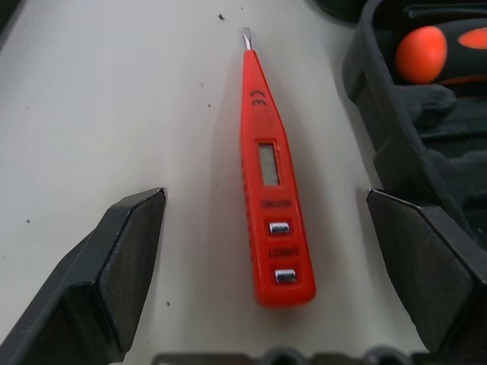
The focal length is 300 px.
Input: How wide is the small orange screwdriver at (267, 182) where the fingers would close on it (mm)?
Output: The small orange screwdriver at (267, 182): about 16 millimeters.
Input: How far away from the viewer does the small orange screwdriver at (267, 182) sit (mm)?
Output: Looks like 99 millimeters.
